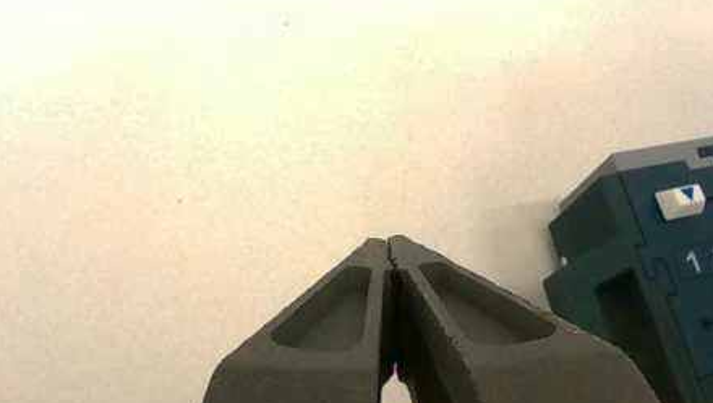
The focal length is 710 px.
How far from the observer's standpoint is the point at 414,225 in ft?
1.379

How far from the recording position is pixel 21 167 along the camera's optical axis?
16.14 inches

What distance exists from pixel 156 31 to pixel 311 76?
0.352ft

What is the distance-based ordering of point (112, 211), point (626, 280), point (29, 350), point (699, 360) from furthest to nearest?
point (112, 211) > point (29, 350) > point (626, 280) > point (699, 360)

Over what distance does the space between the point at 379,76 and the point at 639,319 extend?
215 mm

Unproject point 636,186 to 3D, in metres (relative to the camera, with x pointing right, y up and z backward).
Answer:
(0.136, 0.008, -0.344)

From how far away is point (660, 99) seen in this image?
0.469m

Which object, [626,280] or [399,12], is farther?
[399,12]

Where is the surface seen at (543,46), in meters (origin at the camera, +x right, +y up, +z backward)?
(0.128, 0.107, -0.476)

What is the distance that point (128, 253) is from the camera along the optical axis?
0.399m

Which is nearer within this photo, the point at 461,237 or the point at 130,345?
the point at 130,345

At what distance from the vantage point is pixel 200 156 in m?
0.423

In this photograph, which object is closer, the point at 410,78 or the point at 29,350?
the point at 29,350

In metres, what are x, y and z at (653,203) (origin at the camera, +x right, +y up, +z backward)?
(0.143, 0.000, -0.342)

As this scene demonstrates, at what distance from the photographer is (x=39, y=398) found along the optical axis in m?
0.368

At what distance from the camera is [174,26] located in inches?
17.87

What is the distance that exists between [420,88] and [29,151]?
0.802 feet

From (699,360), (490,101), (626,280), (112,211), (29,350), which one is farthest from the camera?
(490,101)

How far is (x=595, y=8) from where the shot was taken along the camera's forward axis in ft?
1.614

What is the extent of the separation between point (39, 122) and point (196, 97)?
0.096 m

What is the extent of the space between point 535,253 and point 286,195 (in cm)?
15.2

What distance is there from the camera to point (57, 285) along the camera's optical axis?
38.9 cm

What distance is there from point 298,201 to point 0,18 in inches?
9.14
